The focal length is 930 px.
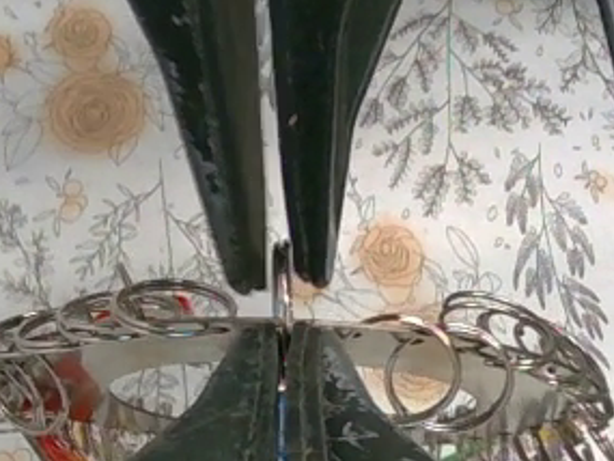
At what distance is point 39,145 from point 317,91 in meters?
0.291

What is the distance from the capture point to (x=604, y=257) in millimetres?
387

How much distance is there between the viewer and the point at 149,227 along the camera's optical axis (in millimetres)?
384

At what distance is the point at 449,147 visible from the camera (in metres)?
0.405

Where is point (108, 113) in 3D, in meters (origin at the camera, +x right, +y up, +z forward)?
(-0.086, 0.051, 0.404)

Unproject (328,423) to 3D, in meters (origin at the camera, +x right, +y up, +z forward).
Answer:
(0.002, -0.020, 0.098)

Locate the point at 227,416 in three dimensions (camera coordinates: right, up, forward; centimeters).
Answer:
(-0.9, -2.0, 10.0)

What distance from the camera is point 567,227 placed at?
1.287 ft

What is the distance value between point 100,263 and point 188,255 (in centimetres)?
3.6

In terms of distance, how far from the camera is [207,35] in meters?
0.128

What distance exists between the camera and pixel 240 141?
0.467 ft

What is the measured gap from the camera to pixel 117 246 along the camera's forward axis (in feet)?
1.247

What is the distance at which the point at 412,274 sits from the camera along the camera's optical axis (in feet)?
1.249

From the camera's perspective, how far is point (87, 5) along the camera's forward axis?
16.74 inches
